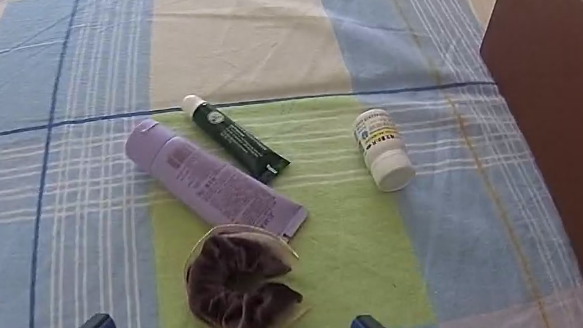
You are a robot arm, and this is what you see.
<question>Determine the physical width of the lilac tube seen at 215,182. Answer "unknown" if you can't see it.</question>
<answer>3.6 centimeters</answer>
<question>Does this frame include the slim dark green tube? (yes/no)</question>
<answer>yes</answer>
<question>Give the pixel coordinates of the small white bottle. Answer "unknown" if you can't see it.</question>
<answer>384,159</answer>
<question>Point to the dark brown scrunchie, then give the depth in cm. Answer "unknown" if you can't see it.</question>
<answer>242,285, 23.4 centimeters</answer>
